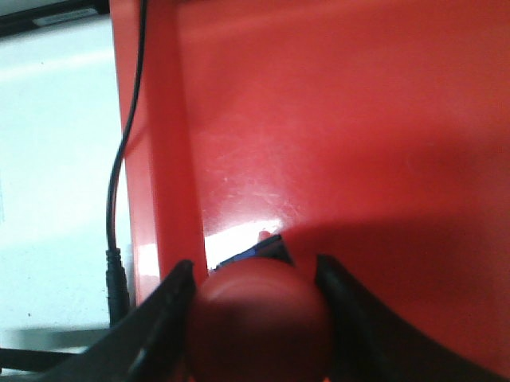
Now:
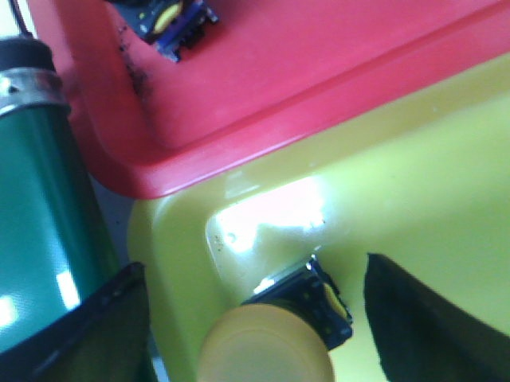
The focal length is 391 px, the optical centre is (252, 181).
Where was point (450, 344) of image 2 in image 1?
on the gripper
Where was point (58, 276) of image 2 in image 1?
out of view
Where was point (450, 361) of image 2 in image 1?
on the gripper
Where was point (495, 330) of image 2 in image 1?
on the gripper
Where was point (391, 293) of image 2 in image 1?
on the gripper
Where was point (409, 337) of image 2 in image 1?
on the gripper
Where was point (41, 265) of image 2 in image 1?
out of view
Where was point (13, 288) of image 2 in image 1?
out of view
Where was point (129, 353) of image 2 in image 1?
on the gripper
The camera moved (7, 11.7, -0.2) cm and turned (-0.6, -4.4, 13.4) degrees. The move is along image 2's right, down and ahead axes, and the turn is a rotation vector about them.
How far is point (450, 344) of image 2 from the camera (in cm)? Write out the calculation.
Match in image 1: it moves with the camera, so can't triangulate
Estimated depth ≈ 7.0 cm
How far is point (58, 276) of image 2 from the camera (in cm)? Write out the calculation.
Match in image 1: out of view, so can't triangulate
Estimated depth ≈ 13.2 cm
